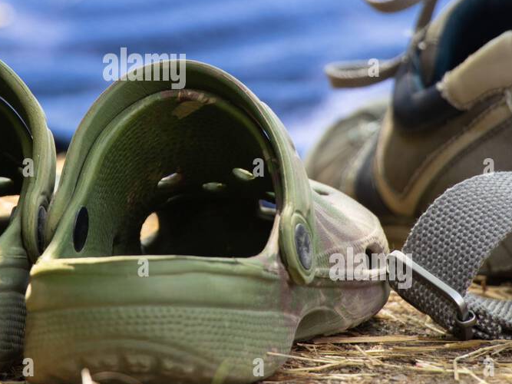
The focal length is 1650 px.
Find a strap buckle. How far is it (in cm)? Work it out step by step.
Location: (439, 287)
Endpoints: (391, 252), (474, 325)
Apparent size = √((474 − 391)² + (325 − 252)²) = 111 px
True size ≈ 4.4 cm
Distance = focal length × true size / apparent size = 1650 × 4.4 / 111 = 65.4 cm
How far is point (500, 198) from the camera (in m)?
0.674
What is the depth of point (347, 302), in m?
0.664
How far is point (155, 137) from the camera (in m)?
0.674
